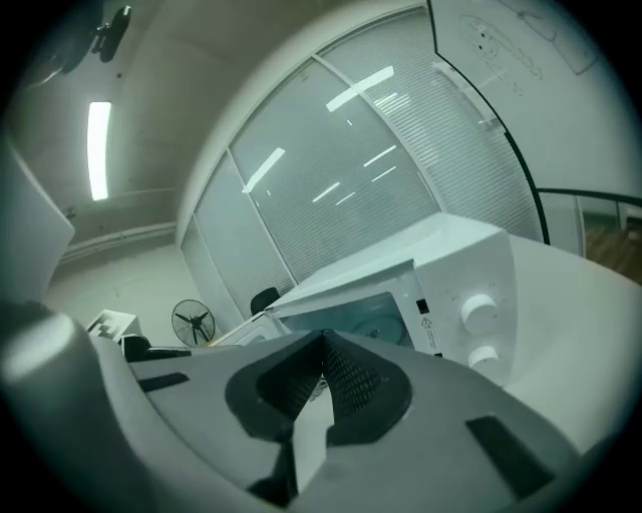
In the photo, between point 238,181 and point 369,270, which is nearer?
point 369,270

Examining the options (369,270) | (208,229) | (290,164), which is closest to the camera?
(369,270)

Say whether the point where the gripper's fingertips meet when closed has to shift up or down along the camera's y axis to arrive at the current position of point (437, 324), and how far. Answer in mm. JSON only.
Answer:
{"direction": "down", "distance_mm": 24}

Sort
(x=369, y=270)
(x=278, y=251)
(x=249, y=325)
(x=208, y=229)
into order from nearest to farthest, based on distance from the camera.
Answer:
1. (x=369, y=270)
2. (x=249, y=325)
3. (x=278, y=251)
4. (x=208, y=229)

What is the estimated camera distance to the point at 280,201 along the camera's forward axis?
3.405ft

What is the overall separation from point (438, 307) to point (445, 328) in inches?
1.22

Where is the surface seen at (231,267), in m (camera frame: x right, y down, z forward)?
(-0.971, 0.140, 1.492)

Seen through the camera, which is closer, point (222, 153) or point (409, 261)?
point (409, 261)

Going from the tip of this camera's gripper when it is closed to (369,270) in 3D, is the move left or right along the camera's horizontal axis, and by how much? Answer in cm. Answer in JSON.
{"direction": "right", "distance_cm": 7.4}

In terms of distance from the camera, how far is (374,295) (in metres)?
0.194

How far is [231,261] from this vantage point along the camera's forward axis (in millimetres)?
1464

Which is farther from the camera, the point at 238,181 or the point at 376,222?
the point at 238,181

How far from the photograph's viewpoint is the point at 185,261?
2.134 metres

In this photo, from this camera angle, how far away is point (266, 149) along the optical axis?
0.976 m

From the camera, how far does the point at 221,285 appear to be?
1.683 meters

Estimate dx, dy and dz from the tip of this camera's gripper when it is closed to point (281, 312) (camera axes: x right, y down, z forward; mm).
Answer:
(-81, 76, 210)

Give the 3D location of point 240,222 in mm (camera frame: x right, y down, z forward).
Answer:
(-737, -284, 1269)

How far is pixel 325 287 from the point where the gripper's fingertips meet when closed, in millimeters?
138

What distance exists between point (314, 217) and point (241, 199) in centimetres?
74.1

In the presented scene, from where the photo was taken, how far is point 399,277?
0.555ft

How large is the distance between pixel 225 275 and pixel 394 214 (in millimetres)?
1792

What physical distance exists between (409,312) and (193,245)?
8.540 ft

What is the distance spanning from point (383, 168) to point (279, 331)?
2.848ft

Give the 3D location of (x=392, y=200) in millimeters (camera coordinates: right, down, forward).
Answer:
(384, -286, 743)

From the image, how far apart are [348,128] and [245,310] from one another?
6.357 ft

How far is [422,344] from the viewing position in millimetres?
176

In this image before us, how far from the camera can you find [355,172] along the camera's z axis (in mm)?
784
